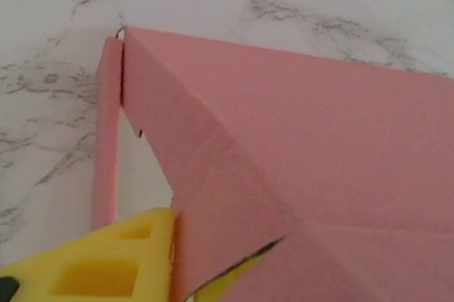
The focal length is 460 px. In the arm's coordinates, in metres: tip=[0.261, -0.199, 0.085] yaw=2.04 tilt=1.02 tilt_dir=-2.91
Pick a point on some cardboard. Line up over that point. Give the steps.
Cardboard: at (108, 69)
Spot straight below the gripper: (183, 233)
Error right in the picture ~ -0.009 m
Error up in the picture ~ 0.065 m
Picture right, in the arm's axes = (cos(yaw), sin(yaw)) = (cos(2.04), sin(2.04)) = (-0.452, 0.892)
Picture up, in the arm's axes = (-sin(yaw), cos(yaw)) = (-0.892, -0.452)
Move = error right * picture right + error up * picture up = -0.009 * (-0.452, 0.892) + 0.065 * (-0.892, -0.452) = (-0.054, -0.037) m
New position = tip + move = (0.261, -0.199) + (-0.054, -0.037) = (0.207, -0.236) m
Distance to move = sqrt((-0.054)**2 + (-0.037)**2) = 0.065 m
Lined up to begin with (within 0.02 m)? 0.065 >= 0.02, so no
